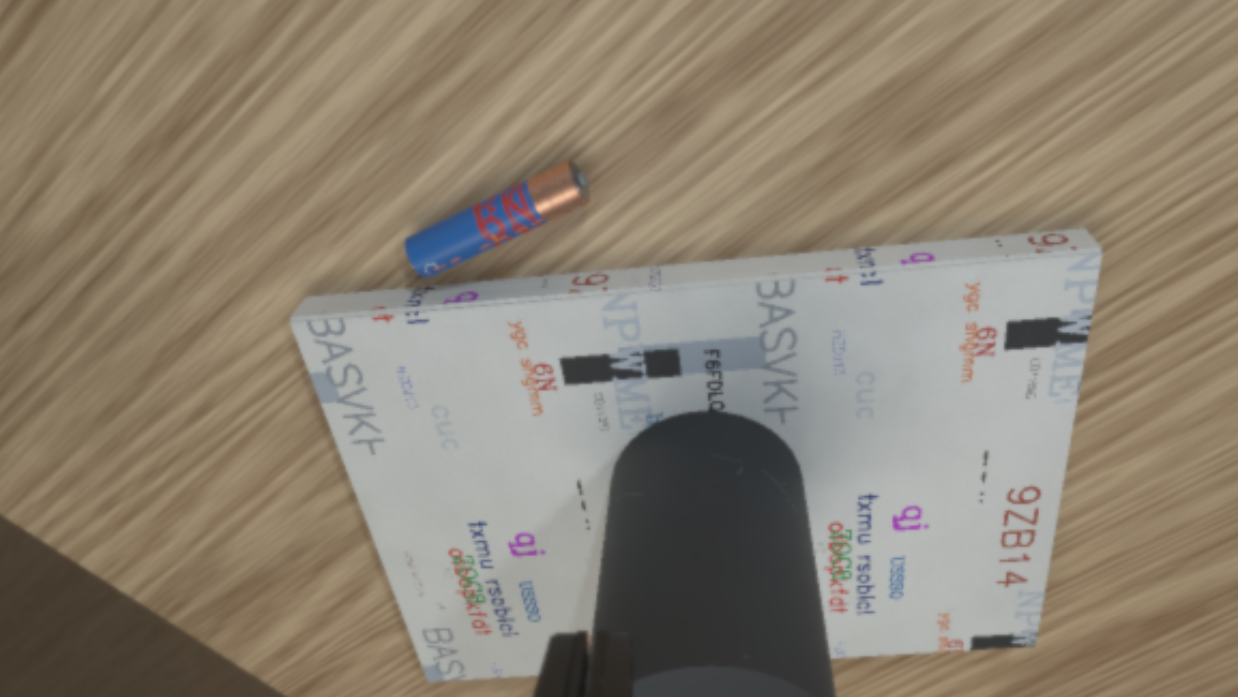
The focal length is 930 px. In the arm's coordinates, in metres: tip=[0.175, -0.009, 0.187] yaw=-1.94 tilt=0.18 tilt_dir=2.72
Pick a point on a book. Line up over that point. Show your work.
Book: pixel (794, 346)
Spot straight below the gripper: (644, 221)
Offset right in the picture ≈ 0.037 m
Offset up in the picture ≈ -0.026 m
Picture right, in the arm's axes = (cos(yaw), sin(yaw)) = (cos(-1.94), sin(-1.94)) = (-0.361, -0.933)
Picture up, in the arm's axes = (-sin(yaw), cos(yaw)) = (0.933, -0.361)
Move = offset right · picture right + offset up · picture up = 0.037 · (-0.361, -0.933) + (-0.026) · (0.933, -0.361) = (-0.038, -0.025) m
New position = tip + move = (0.175, -0.009) + (-0.038, -0.025) = (0.137, -0.034) m
Length of the move = √((-0.038)² + (-0.025)²) = 0.045 m
Already lined up (within 0.02 m)? 0.045 ≥ 0.02, so no
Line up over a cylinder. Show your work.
Cylinder: pixel (717, 625)
Spot straight below the gripper: (644, 221)
Offset right in the picture ≈ 0.017 m
Offset up in the picture ≈ -0.045 m
Picture right, in the arm's axes = (cos(yaw), sin(yaw)) = (cos(-1.94), sin(-1.94)) = (-0.361, -0.933)
Picture up, in the arm's axes = (-sin(yaw), cos(yaw)) = (0.933, -0.361)
Move = offset right · picture right + offset up · picture up = 0.017 · (-0.361, -0.933) + (-0.045) · (0.933, -0.361) = (-0.048, 0.000) m
New position = tip + move = (0.175, -0.009) + (-0.048, 0.000) = (0.127, -0.009) m
Length of the move = √((-0.048)² + 0.000²) = 0.048 m
Already lined up (within 0.02 m)? 0.048 ≥ 0.02, so no
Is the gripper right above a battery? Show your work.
Battery: pixel (498, 219)
Spot straight below the gripper: (644, 221)
Offset right in the picture ≈ -0.032 m
Offset up in the picture ≈ 0.004 m
Picture right, in the arm's axes = (cos(yaw), sin(yaw)) = (cos(-1.94), sin(-1.94)) = (-0.361, -0.933)
Picture up, in the arm's axes = (-sin(yaw), cos(yaw)) = (0.933, -0.361)
Move = offset right · picture right + offset up · picture up = -0.032 · (-0.361, -0.933) + 0.004 · (0.933, -0.361) = (0.015, 0.028) m
New position = tip + move = (0.175, -0.009) + (0.015, 0.028) = (0.190, 0.019) m
Length of the move = √(0.015² + 0.028²) = 0.032 m
Lined up (within 0.02 m)? 0.032 ≥ 0.02, so no
